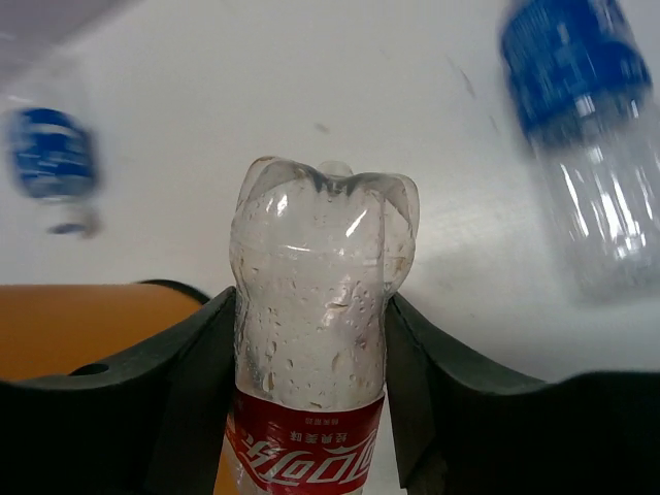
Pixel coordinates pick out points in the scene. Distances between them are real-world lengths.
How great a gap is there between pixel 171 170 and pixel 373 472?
11.71 inches

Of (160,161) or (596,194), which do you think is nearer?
(596,194)

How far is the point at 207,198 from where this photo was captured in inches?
13.60

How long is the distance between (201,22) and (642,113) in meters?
0.350

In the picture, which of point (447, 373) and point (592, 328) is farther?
point (592, 328)

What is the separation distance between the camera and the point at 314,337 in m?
0.115

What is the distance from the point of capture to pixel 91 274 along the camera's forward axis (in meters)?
0.391

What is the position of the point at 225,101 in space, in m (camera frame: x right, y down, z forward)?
(-0.090, -0.131, 0.346)

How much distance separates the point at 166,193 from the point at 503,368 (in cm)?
34.7

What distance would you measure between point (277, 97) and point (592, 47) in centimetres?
21.8

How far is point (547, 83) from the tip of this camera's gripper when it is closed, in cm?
16.1

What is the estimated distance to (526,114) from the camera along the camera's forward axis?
8.34 inches

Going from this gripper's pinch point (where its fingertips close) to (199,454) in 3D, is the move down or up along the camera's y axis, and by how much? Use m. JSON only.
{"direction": "down", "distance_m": 0.032}

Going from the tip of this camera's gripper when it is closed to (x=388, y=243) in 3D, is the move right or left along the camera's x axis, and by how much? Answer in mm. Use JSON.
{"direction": "right", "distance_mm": 24}

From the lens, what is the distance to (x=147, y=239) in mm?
367

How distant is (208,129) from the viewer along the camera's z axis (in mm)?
350

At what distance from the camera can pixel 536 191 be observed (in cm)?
25.2

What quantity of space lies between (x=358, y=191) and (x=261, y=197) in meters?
0.029

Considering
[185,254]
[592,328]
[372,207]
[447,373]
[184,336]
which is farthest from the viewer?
[185,254]

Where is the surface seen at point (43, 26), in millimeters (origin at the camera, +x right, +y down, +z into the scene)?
(-302, -240, 422)

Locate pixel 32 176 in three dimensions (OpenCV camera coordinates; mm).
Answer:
(-270, -70, 362)

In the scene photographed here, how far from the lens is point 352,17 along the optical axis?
0.307 m

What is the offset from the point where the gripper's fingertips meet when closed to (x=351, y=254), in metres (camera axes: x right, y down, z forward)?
(0.012, -0.016, -0.032)

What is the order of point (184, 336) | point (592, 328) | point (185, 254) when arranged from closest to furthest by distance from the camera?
point (184, 336) < point (592, 328) < point (185, 254)

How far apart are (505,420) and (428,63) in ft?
0.936

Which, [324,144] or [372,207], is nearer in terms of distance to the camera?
[372,207]

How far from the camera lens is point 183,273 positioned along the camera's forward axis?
0.350 metres
